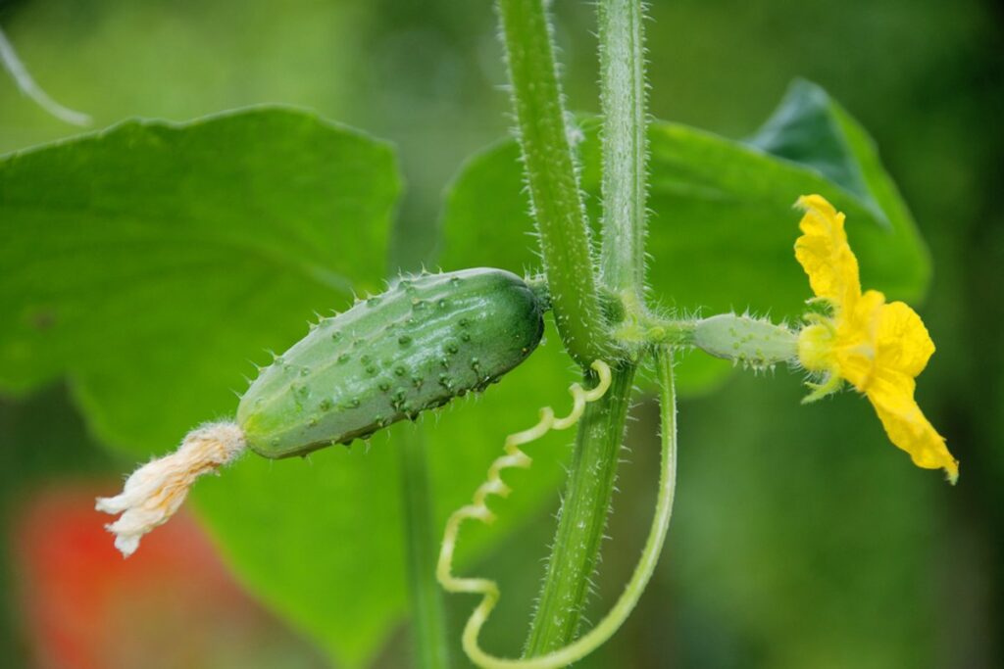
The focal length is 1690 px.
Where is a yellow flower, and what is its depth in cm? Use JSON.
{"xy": [864, 339], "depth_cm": 21.5}
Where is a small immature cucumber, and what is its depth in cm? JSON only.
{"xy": [390, 359], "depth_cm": 21.9}
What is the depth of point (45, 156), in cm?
28.1
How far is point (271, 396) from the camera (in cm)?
22.0
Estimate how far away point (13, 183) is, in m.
0.286
